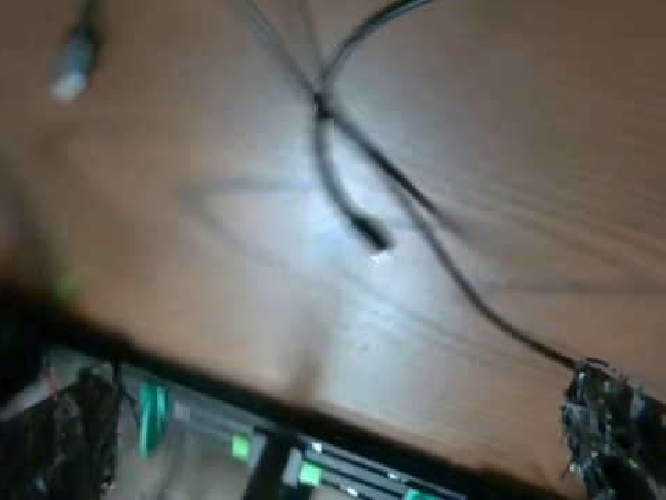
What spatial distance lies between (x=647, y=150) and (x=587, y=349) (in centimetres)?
12.7

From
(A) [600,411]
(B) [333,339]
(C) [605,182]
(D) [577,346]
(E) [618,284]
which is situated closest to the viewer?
(A) [600,411]

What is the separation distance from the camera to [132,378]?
382 mm

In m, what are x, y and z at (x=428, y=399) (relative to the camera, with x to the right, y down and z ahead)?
(0.071, 0.111, 0.335)

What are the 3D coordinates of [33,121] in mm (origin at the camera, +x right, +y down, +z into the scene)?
(-202, -87, 300)

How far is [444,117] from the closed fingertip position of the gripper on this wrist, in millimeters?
184

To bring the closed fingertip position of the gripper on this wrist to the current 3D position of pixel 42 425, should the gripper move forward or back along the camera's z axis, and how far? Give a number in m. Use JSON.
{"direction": "back", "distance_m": 0.017}

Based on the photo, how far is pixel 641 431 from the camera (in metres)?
0.067

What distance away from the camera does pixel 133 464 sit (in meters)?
0.441

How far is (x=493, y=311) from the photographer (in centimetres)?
28.4

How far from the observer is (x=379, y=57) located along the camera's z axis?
229 mm

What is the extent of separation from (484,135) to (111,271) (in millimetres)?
289

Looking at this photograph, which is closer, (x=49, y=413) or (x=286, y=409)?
(x=49, y=413)

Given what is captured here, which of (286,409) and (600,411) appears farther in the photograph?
(286,409)

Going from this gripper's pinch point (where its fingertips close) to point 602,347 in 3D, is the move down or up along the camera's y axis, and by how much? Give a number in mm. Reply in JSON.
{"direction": "down", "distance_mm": 26}

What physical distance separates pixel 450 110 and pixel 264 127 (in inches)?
4.13

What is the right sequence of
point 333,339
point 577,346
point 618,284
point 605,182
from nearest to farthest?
point 605,182
point 618,284
point 577,346
point 333,339

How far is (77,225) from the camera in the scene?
337 mm

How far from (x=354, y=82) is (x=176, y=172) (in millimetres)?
131

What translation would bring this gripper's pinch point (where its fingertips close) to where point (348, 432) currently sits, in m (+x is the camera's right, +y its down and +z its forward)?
(0.014, 0.117, 0.279)

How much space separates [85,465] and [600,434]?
9.7 centimetres

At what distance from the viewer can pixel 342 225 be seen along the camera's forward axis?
0.281 metres

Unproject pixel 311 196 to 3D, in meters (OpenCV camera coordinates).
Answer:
(-0.013, -0.033, 0.277)

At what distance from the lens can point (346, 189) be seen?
0.269 metres

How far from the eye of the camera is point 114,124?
0.938 ft

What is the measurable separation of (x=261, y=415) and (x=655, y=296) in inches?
11.45

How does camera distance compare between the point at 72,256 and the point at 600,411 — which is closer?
the point at 600,411
